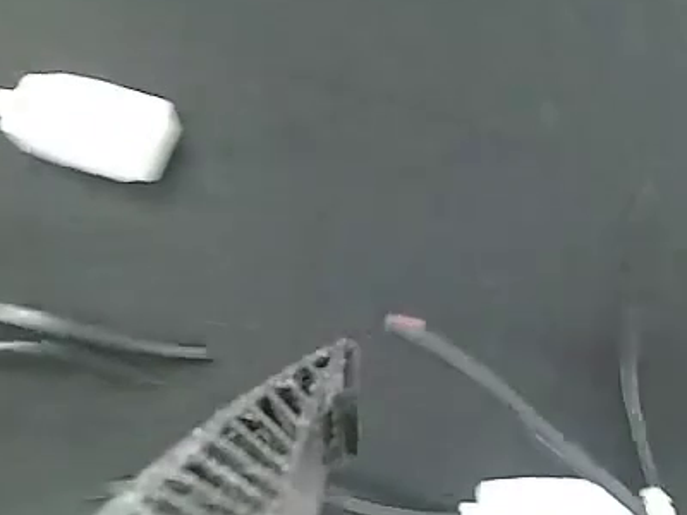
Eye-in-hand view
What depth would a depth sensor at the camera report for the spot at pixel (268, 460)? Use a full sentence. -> Measured from the camera, the spot at pixel (268, 460) is 10.0 centimeters away.
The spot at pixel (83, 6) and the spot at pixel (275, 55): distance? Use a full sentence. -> Measured point to point, the spot at pixel (83, 6) and the spot at pixel (275, 55) are 7.9 centimeters apart.
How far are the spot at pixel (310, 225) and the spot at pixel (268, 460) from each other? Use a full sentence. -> From the spot at pixel (310, 225) to the spot at pixel (268, 460) it is 21.3 centimeters.
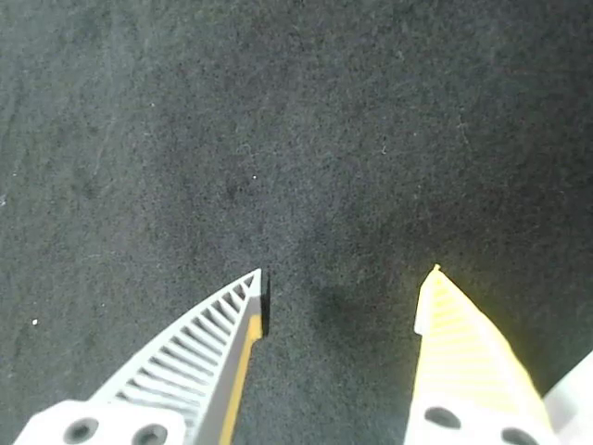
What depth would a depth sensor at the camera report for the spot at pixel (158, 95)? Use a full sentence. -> Measured from the camera, the spot at pixel (158, 95) is 15.7 centimeters away.
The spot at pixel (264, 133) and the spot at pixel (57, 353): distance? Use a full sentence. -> Measured point to point, the spot at pixel (264, 133) and the spot at pixel (57, 353) are 11.6 centimeters apart.
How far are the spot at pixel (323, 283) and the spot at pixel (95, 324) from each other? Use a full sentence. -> From the spot at pixel (323, 283) to the spot at pixel (95, 324) it is 8.9 centimeters.
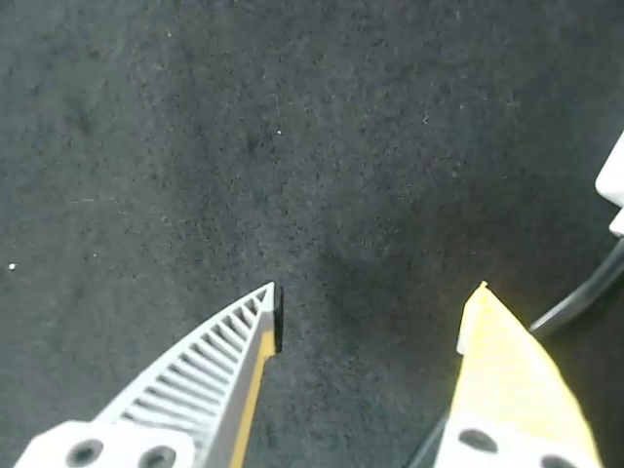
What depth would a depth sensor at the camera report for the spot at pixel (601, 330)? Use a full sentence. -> Measured from the camera, the spot at pixel (601, 330) is 13.9 centimeters away.
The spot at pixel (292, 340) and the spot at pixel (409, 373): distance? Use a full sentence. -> Measured point to point, the spot at pixel (292, 340) and the spot at pixel (409, 373) are 4.4 centimeters apart.
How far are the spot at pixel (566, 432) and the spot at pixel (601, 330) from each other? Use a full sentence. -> From the spot at pixel (566, 432) to the spot at pixel (601, 330) it is 7.4 centimeters.
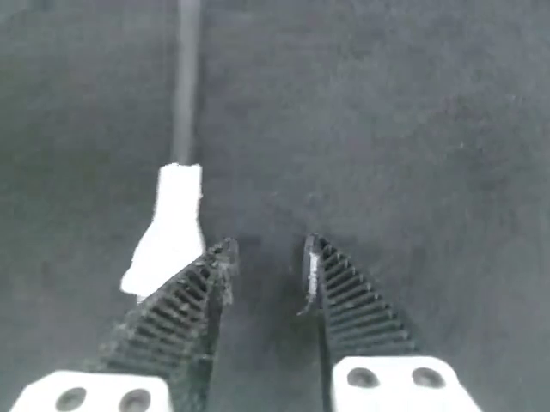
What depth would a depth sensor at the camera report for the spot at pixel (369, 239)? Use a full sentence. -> Measured from the camera, the spot at pixel (369, 239) is 13.0 centimeters away.
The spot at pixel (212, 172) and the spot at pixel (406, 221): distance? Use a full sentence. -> Measured point to point, the spot at pixel (212, 172) and the spot at pixel (406, 221) are 6.5 centimeters apart.
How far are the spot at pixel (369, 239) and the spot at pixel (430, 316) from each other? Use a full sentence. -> From the spot at pixel (369, 239) to the spot at pixel (430, 316) it is 4.0 centimeters.
